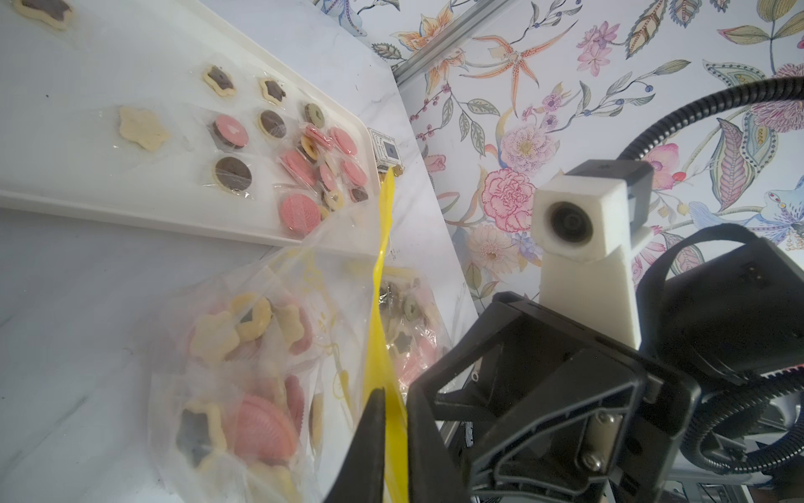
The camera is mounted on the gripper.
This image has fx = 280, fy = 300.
the white tray located at (135,49) relative to the jaws, all three axes please
[cm] Format: JSON Positive means left and up and forward. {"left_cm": 21.4, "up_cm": 11.8, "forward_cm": 21.0}
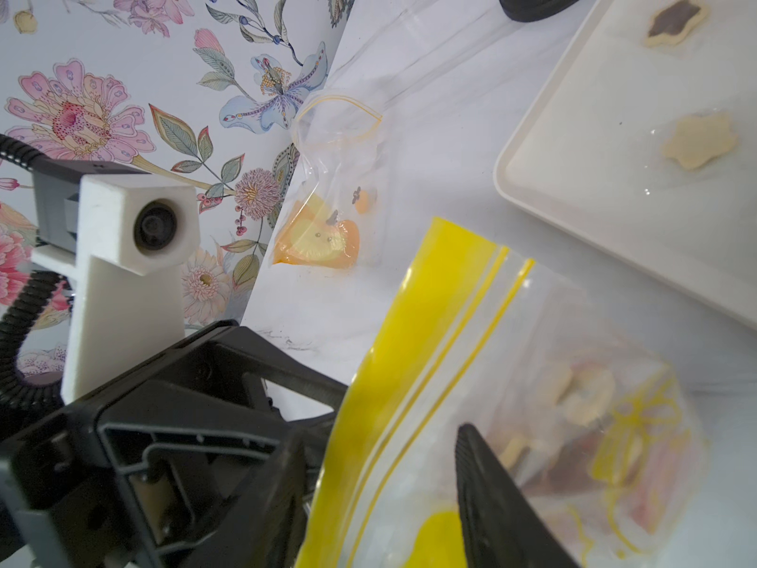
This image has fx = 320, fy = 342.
the yellow zip strip located at (377,456) relative to the jaws, all three axes please
[cm] Format: JSON Use signs: + is left and up and forward. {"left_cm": 0.0, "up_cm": -0.1, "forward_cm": 0.0}
